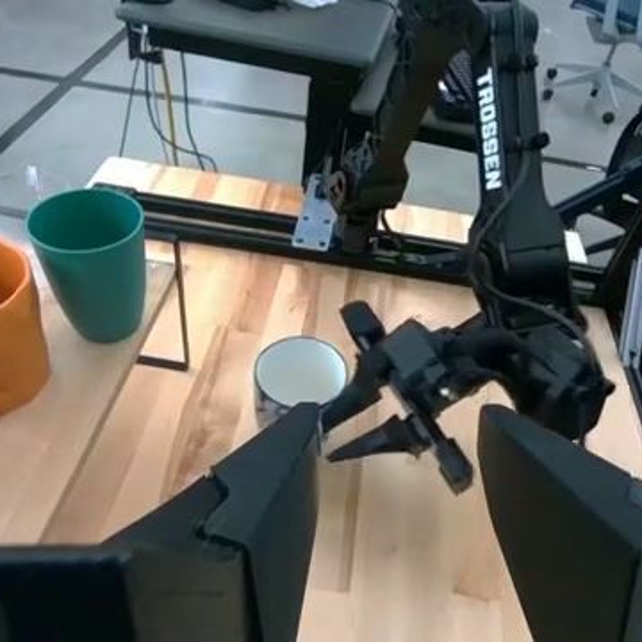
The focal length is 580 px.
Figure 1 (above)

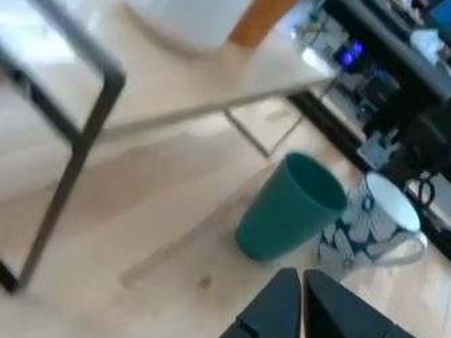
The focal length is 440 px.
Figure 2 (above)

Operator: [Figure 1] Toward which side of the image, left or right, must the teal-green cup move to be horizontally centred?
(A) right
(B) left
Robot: A
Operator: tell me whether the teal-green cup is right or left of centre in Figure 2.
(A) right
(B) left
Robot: A
